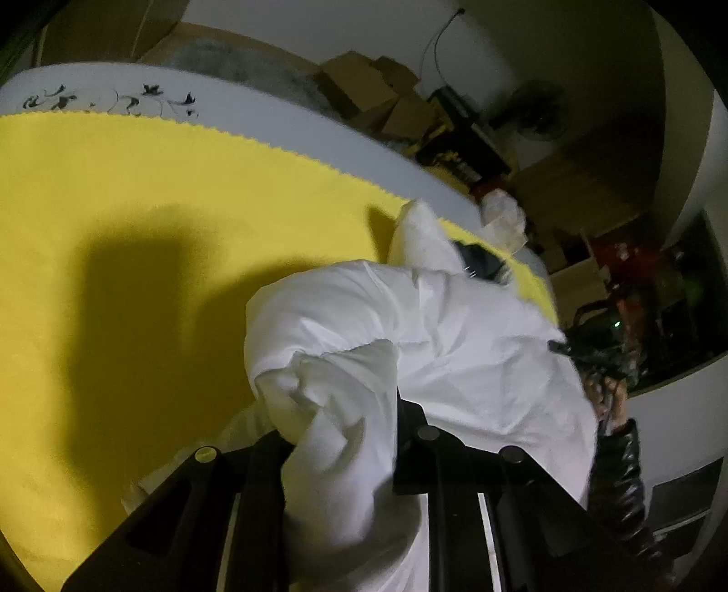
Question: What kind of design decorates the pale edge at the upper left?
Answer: Dark curling vines with leaves

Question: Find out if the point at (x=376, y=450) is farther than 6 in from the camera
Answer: no

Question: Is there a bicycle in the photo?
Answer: No

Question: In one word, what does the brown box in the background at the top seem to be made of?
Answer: Cardboard

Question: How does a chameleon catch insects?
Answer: It shoots out its long, sticky tongue to grab them.

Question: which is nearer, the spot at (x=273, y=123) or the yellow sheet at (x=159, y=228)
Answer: the yellow sheet

